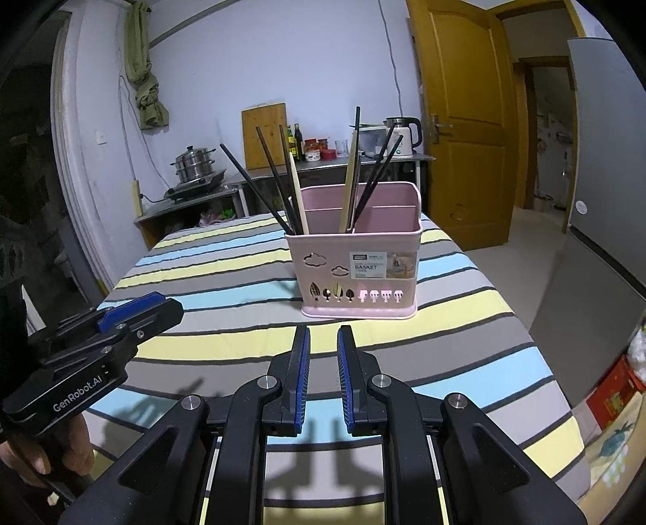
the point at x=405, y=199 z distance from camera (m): 0.3
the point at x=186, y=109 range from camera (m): 1.3
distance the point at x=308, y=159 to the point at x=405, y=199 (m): 1.3
